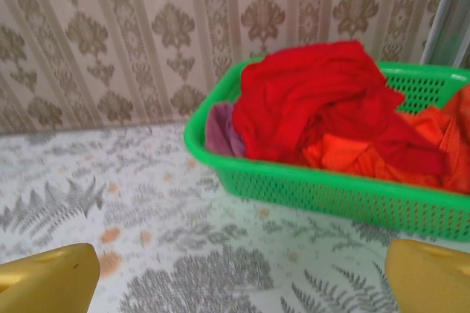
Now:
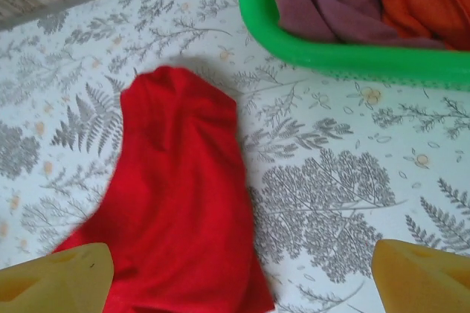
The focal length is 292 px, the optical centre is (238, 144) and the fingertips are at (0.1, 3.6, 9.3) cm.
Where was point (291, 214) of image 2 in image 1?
[192, 295]
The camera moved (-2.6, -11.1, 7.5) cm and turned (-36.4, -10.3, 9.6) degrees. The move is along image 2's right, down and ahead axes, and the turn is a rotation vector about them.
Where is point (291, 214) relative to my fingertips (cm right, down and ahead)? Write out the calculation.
In image 1: (192, 295)
Lens distortion: small
With the camera's turn undone = (192, 295) rotated by (36.4, 10.3, -9.6) degrees = (256, 98)
Parallax in y = 98 - 214 = -116 px
Pixels from centre = 98 - 144 = -46 px
Depth = (focal length × move down - pixels from centre × move ahead) / parallax = (292 × (-11.1) - (-46) × 7.5) / (-116) = (-3241.2 - (-345)) / (-116) = -2896.2 / (-116) = 25.0 cm
Right of the camera = (x - centre x) × depth / focal length = (291 - 238) × 25.0 / 292 = 4.5 cm
Down from the camera = (y - centre y) × depth / focal length = (214 - 144) × 25.0 / 292 = 6.0 cm
From the fingertips = (right, down, depth) - fingertips = (4.5, 6.0, 25.0) - (0.1, 3.6, 9.3) = (4.4, 2.4, 15.7) cm
Between the fingers? no
